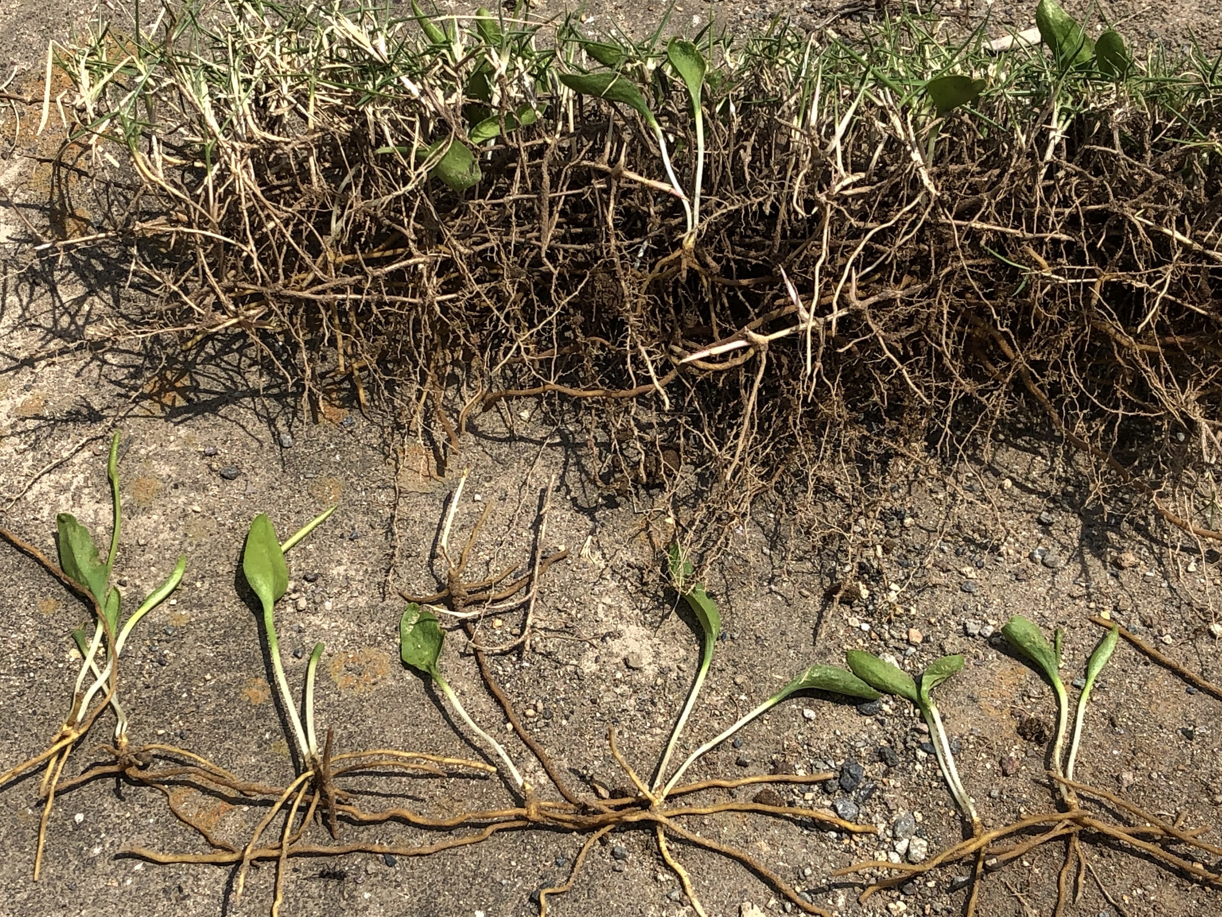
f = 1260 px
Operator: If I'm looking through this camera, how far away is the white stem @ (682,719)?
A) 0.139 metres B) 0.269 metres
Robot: B)
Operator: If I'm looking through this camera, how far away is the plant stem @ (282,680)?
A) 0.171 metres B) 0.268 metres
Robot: B)
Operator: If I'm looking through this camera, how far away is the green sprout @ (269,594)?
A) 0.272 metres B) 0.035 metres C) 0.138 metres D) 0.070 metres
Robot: A)
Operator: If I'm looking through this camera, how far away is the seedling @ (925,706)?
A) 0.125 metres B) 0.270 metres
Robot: B)
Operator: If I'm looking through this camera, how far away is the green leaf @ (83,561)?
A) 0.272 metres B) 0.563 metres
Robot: A)
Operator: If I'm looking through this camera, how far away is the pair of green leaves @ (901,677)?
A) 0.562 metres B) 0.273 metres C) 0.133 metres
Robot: B)
